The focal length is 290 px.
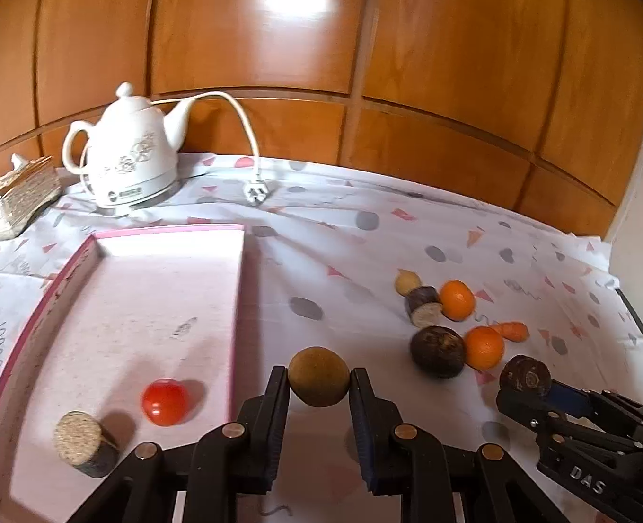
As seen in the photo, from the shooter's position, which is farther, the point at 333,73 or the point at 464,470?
the point at 333,73

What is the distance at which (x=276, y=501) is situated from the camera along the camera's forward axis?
0.113 meters

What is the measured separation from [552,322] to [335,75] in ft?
1.586

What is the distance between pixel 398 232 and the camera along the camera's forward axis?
0.374 meters

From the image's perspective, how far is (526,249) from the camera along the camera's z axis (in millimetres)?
385

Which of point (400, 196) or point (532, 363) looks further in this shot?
point (400, 196)

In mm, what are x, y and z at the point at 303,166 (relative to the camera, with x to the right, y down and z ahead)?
(-30, -157, 463)

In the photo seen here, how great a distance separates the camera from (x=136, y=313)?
0.205 metres

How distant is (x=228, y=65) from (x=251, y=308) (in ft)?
1.388

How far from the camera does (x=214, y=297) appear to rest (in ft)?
0.762

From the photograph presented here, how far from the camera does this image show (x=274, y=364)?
0.189 meters

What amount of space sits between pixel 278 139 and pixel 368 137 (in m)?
0.155

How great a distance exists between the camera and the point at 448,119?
17.28 inches

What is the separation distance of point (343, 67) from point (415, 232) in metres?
0.295

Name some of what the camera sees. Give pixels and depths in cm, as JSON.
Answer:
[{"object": "table", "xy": [330, 252], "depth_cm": 31.1}, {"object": "red tomato", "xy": [165, 401], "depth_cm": 12.9}, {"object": "brown ball", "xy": [319, 376], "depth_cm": 10.3}]

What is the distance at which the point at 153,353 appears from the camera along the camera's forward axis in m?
0.177

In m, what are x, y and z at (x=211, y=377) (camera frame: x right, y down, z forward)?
(-0.073, 0.075, 0.170)

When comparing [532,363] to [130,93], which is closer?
[532,363]
